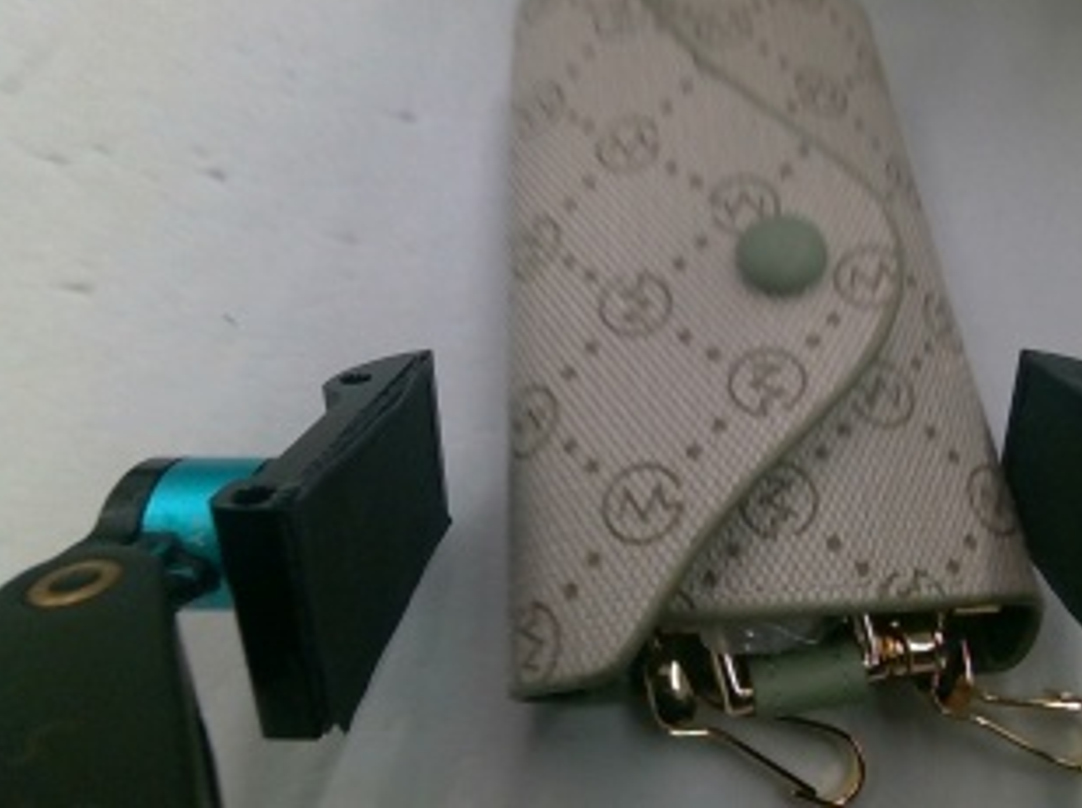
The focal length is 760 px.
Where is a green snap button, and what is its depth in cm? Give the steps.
Location: (779, 253)
Opposite edges: (737, 255), (824, 255)
Span in pixels = 824 − 737 = 87 px
Real span ≈ 1.3 cm
Depth = focal length × real span ÷ span in pixels = 760 × 1.3 ÷ 87 = 11.4 cm
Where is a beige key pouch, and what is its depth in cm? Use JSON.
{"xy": [737, 337], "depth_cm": 10.5}
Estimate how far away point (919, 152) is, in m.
0.149
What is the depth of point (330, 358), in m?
0.113
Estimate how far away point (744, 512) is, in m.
0.096
